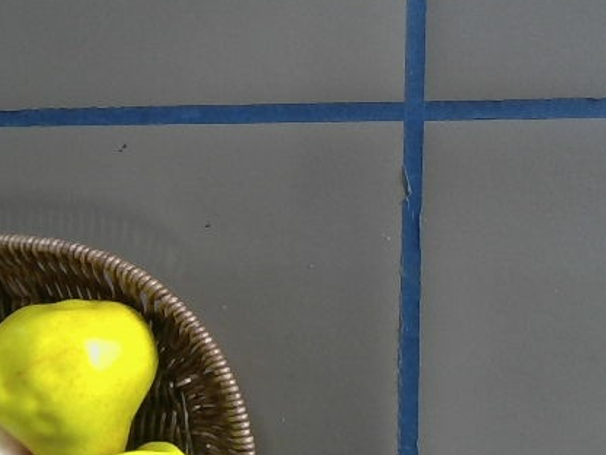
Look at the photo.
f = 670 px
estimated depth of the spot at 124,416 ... 313 mm
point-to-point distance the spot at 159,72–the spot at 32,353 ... 165 mm
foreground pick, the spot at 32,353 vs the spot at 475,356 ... the spot at 32,353
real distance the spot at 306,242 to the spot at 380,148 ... 63 mm
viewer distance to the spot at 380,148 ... 348 mm
